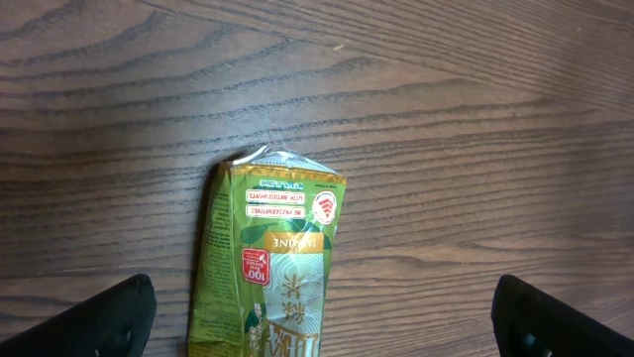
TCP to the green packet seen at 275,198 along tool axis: 4.3 centimetres
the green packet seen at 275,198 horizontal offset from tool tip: Left 1.7 centimetres
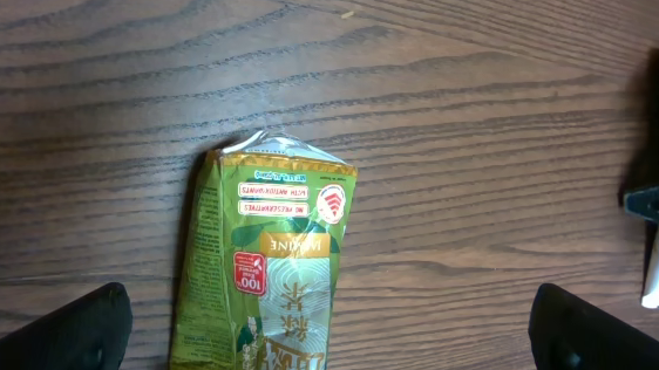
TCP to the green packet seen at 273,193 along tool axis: 4.3 centimetres
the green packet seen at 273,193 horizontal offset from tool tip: Left 1.7 centimetres
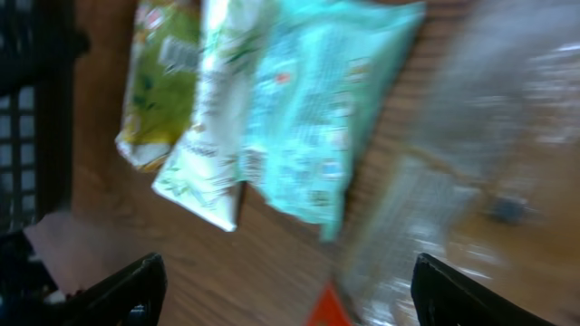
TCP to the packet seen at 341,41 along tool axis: 8.2 centimetres
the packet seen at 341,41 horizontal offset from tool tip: Right 2.6 centimetres
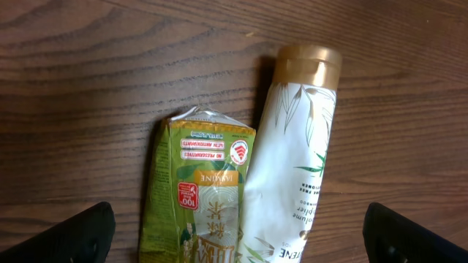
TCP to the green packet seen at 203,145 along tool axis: 4.3 centimetres
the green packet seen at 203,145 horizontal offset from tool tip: Left 1.7 centimetres
